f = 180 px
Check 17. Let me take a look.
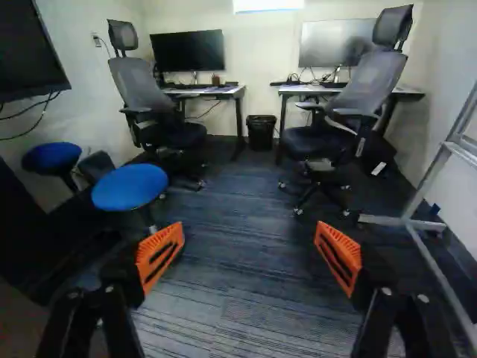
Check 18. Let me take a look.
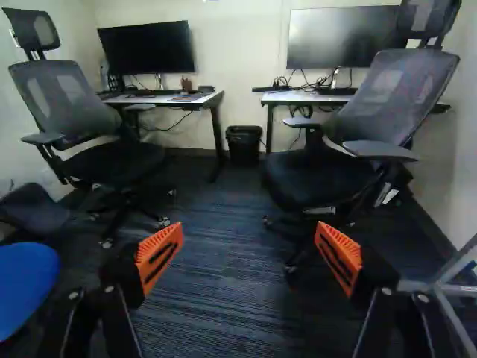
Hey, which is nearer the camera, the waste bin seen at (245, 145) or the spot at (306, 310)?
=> The spot at (306, 310)
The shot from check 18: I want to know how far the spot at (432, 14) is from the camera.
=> Roughly 0.54 m
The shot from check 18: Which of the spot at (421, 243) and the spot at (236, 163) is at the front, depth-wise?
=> The spot at (421, 243)
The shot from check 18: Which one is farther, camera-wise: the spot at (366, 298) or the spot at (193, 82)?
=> The spot at (193, 82)
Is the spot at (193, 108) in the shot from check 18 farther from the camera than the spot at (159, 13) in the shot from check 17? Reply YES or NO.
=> NO
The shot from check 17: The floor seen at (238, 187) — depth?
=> Roughly 1.71 m
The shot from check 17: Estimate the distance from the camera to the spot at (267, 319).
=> Roughly 0.84 m
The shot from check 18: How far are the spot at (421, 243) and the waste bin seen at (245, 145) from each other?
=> Roughly 1.55 m
